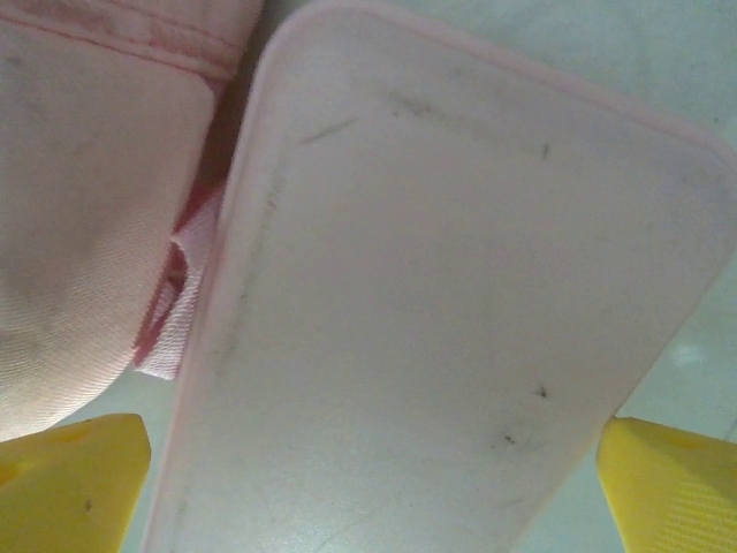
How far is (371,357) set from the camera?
0.314ft

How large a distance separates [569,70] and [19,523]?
0.403 ft

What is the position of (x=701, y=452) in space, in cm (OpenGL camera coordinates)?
(5.6, -2.9, -7.5)

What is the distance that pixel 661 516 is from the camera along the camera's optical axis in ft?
0.248

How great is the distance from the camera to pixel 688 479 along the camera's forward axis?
2.73 inches

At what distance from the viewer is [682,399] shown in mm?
109

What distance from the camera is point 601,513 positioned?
4.91 inches

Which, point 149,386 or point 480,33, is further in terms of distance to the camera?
point 149,386

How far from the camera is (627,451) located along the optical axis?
85 millimetres

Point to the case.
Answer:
[438, 300]

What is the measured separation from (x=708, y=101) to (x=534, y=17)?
39 millimetres

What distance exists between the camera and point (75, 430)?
0.270 feet

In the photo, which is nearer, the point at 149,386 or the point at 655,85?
the point at 655,85

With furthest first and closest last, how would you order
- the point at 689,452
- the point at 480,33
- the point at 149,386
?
the point at 149,386, the point at 480,33, the point at 689,452

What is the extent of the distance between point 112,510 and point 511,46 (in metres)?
0.121

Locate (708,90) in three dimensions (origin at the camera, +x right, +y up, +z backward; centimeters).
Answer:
(6.8, 3.7, -8.9)

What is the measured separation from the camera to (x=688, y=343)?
105mm
